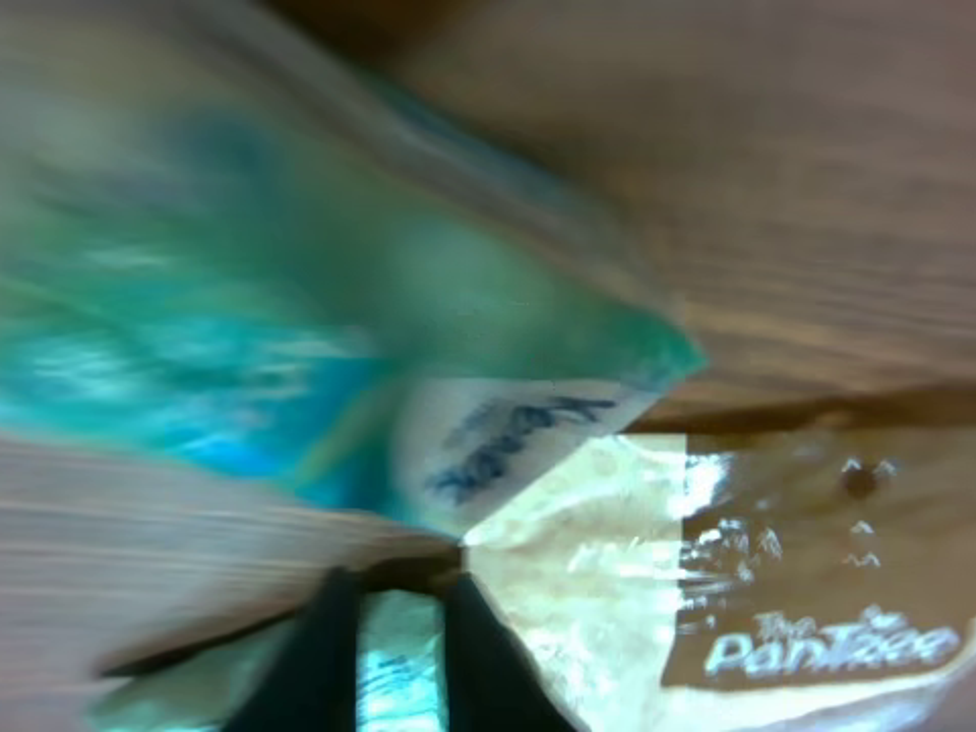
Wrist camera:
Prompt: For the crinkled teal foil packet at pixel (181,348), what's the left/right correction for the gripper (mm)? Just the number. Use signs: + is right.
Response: -34

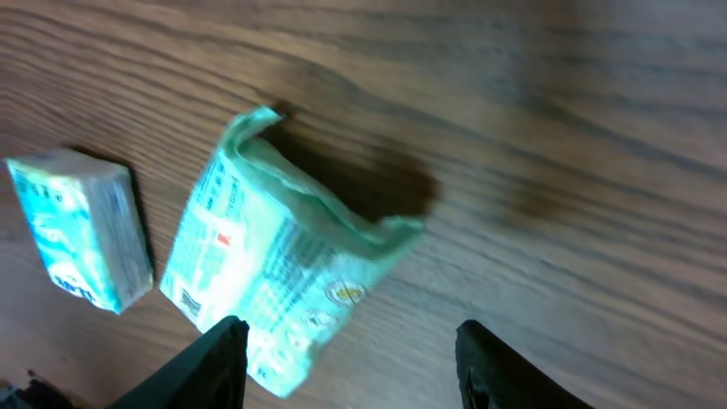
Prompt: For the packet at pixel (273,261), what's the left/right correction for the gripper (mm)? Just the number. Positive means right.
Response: -27

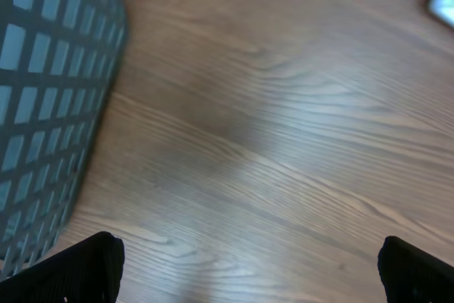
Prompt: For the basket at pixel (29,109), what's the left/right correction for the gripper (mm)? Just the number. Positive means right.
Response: -154

